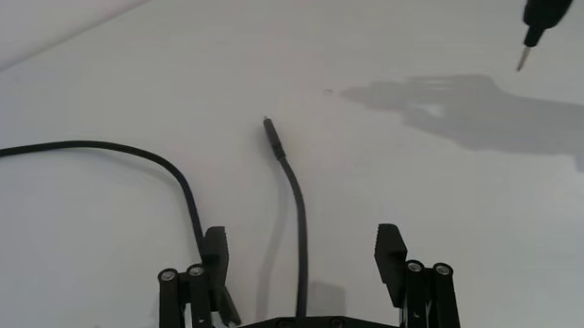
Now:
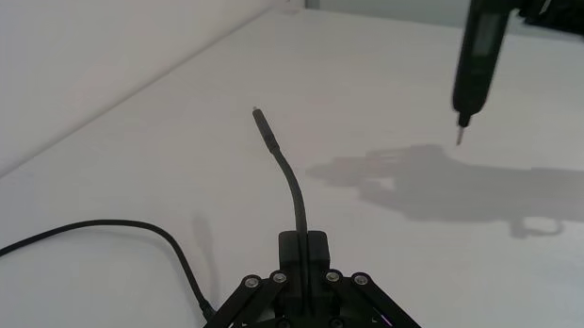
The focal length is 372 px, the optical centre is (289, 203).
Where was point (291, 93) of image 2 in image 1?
[319, 16]
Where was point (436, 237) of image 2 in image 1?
[493, 167]
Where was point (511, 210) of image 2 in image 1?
[576, 145]
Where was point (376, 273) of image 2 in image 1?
[427, 201]
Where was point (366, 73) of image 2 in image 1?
[403, 0]
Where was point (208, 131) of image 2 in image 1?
[227, 47]
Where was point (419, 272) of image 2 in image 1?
[477, 202]
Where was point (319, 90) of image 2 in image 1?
[351, 15]
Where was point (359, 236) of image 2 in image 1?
[405, 161]
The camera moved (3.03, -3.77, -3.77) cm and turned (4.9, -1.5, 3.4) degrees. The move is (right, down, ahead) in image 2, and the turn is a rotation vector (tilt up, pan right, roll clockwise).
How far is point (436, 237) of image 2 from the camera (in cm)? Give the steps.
Same point in image 1: (493, 167)
Lens distortion: small
Corrected for the turn = (493, 167) rotated by (-4.9, 1.5, -3.4) degrees = (503, 186)
Shift in x = 503 - 436 = 67 px
Pixels from centre = 503 - 289 = 214 px
Depth = (focal length * move right - pixels from centre * move ahead) / shift = (372 * 3.03 - 214 * (-3.77)) / 67 = (1127.16 - (-806.78)) / 67 = 1933.94 / 67 = 28.9 cm
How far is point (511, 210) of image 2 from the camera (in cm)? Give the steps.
Same point in image 1: (576, 145)
Lens distortion: small
Corrected for the turn = (576, 145) rotated by (-4.9, 1.5, -3.4) degrees = (585, 159)
Shift in x = 585 - 511 = 74 px
Pixels from centre = 585 - 289 = 296 px
Depth = (focal length * move right - pixels from centre * move ahead) / shift = (372 * 3.03 - 296 * (-3.77)) / 74 = (1127.16 - (-1115.92)) / 74 = 2243.08 / 74 = 30.3 cm
